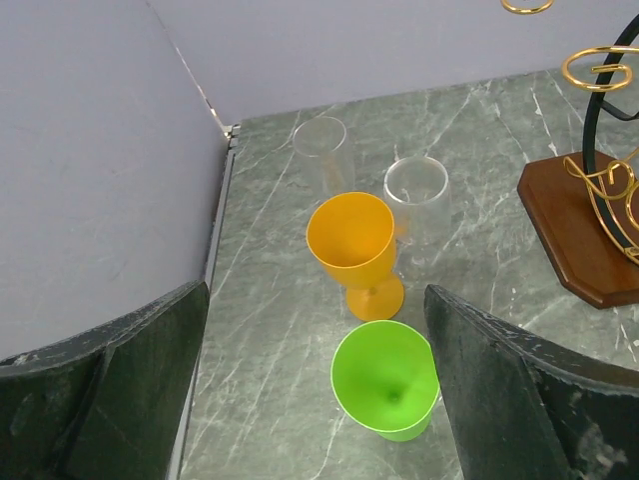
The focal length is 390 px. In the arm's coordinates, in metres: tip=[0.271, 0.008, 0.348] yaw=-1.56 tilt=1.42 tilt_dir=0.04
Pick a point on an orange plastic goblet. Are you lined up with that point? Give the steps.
Orange plastic goblet: at (351, 245)
Going straight down, the gripper lands at: (379, 404)
Error right in the picture ≈ -0.017 m
Error up in the picture ≈ 0.162 m
Picture right, in the arm's axes = (cos(yaw), sin(yaw)) = (cos(-1.56), sin(-1.56)) = (0.011, -1.000)
Picture up, in the arm's axes = (-sin(yaw), cos(yaw)) = (1.000, 0.011)
Move = error right × picture right + error up × picture up = -0.017 × (0.011, -1.000) + 0.162 × (1.000, 0.011) = (0.162, 0.019) m
New position = tip + move = (0.271, 0.008) + (0.162, 0.019) = (0.433, 0.027) m
Length of the move = √(0.162² + 0.019²) = 0.163 m
Lined up (within 0.02 m)? 0.163 ≥ 0.02, so no
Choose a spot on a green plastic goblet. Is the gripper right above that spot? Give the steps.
Green plastic goblet: at (384, 380)
Going straight down, the gripper lands at: (379, 404)
Error right in the picture ≈ 0.007 m
Error up in the picture ≈ 0.022 m
Picture right, in the arm's axes = (cos(yaw), sin(yaw)) = (cos(-1.56), sin(-1.56)) = (0.011, -1.000)
Picture up, in the arm's axes = (-sin(yaw), cos(yaw)) = (1.000, 0.011)
Move = error right × picture right + error up × picture up = 0.007 × (0.011, -1.000) + 0.022 × (1.000, 0.011) = (0.022, -0.007) m
New position = tip + move = (0.271, 0.008) + (0.022, -0.007) = (0.293, 0.001) m
Length of the move = √(0.022² + (-0.007)²) = 0.023 m
Lined up (within 0.02 m)? 0.023 ≥ 0.02, so no
